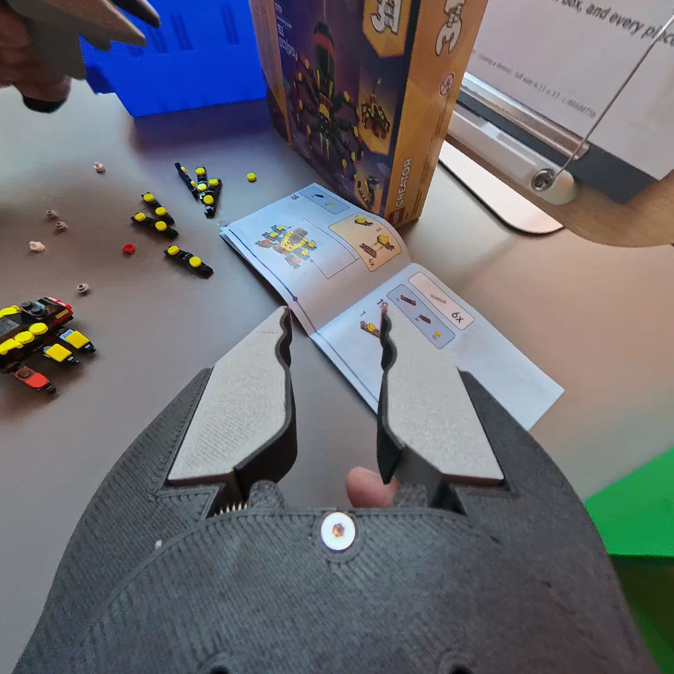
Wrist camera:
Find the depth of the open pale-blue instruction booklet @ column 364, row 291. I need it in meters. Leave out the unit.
0.212
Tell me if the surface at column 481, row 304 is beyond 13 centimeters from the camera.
Yes.
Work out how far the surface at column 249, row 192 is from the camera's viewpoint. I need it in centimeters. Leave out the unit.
26.4
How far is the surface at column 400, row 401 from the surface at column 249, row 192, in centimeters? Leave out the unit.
25.9
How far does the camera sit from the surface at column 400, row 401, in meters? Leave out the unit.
0.081
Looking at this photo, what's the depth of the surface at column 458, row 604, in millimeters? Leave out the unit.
42
